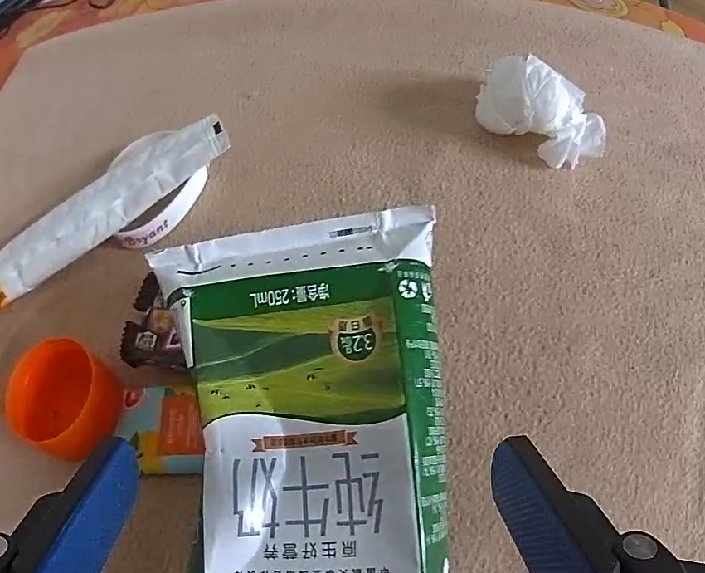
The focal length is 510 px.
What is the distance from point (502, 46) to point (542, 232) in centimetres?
14.0

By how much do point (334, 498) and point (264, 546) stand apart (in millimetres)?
24

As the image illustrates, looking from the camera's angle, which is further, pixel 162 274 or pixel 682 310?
pixel 682 310

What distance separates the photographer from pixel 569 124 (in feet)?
0.701

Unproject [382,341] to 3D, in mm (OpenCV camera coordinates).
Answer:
(8, 15, 141)

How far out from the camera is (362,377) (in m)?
0.138

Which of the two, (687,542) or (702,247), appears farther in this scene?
(702,247)

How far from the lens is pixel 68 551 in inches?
2.66

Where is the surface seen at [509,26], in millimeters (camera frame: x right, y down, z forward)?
(102, -165, 285)

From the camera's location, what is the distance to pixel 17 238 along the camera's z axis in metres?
0.215

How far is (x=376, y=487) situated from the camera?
127 millimetres

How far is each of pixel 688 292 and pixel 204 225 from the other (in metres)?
0.219

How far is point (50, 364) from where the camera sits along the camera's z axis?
0.175 metres

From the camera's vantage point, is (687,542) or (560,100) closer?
(687,542)

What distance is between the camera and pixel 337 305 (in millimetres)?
145

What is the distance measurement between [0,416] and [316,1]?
1.032 ft

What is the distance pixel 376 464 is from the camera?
129 millimetres

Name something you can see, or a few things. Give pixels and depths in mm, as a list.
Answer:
- tan fleece blanket (615, 332): 181 mm
- long white crumpled plastic wrapper (75, 229): 208 mm
- crumpled white tissue (537, 109): 210 mm
- brown chocolate bar wrapper (153, 336): 189 mm
- white wristband (167, 225): 221 mm
- orange plastic bottle cap (58, 385): 177 mm
